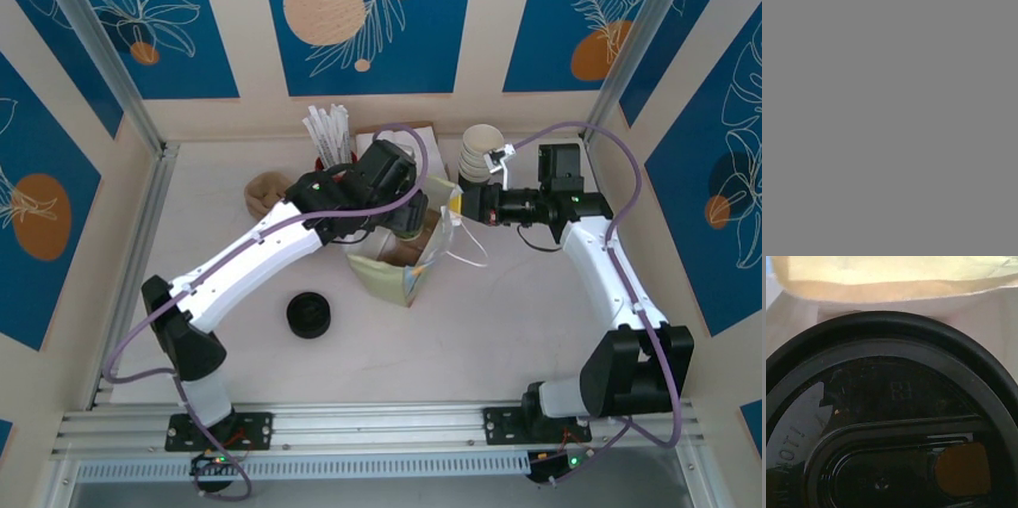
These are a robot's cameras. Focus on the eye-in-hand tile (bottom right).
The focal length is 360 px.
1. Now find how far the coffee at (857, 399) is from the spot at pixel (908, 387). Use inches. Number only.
0.5
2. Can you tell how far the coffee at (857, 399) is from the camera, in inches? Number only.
3.5
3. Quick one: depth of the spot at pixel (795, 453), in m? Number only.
0.087
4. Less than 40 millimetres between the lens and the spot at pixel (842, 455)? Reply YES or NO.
NO
